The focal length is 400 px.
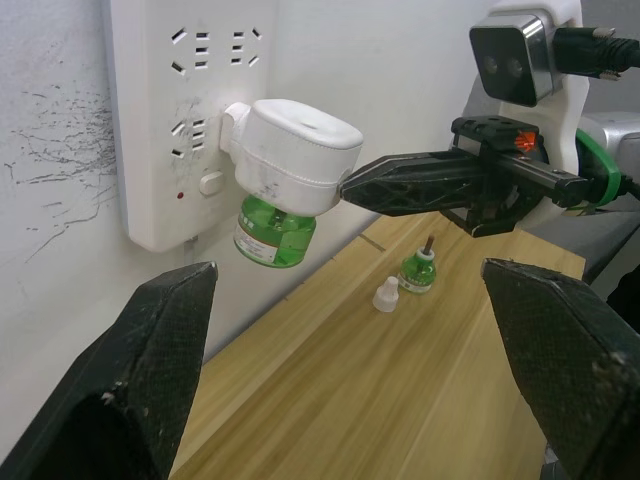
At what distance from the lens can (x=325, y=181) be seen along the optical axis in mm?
178

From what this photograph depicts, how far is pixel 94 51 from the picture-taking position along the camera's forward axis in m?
0.158

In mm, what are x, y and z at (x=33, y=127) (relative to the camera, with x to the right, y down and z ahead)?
(-114, -44, 154)

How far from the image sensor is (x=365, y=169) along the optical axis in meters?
0.188

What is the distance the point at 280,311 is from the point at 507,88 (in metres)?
0.323

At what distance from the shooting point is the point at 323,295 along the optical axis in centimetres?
47.0

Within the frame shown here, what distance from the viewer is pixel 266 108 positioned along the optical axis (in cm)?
18.0

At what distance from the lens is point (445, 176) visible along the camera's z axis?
191mm

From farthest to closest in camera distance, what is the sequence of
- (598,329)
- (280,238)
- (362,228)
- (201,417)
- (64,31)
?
1. (362,228)
2. (201,417)
3. (280,238)
4. (64,31)
5. (598,329)

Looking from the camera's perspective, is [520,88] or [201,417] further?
[201,417]

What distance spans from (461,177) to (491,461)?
0.945ft

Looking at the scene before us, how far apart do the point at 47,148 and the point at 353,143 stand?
0.129m

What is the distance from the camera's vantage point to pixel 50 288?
197 millimetres

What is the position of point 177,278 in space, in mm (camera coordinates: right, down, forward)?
(-30, 8, 83)

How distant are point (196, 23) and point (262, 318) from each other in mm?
316

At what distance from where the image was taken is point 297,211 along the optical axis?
0.612 feet

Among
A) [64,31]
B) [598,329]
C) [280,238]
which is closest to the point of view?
[598,329]

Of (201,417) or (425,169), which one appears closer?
(425,169)

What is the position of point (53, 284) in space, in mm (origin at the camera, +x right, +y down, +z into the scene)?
(-135, 23, 197)

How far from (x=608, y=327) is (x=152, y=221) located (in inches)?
7.31

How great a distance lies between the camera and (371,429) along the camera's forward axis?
35.6 cm

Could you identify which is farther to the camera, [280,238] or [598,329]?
[280,238]
